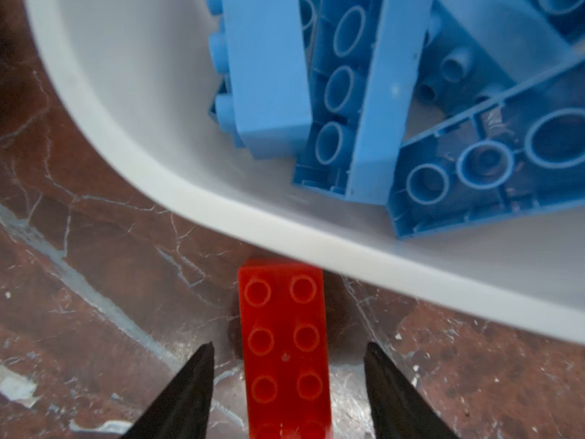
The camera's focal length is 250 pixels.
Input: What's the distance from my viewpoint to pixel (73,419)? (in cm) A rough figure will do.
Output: I'd say 11 cm.
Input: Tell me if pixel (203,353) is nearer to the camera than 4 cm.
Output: No
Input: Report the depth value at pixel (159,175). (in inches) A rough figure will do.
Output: Depth: 2 in.
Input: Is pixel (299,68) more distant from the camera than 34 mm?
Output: Yes
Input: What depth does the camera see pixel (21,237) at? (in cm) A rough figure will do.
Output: Pixel (21,237) sits about 11 cm away.
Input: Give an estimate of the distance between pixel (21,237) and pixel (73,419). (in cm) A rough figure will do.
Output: It comes to 8 cm.
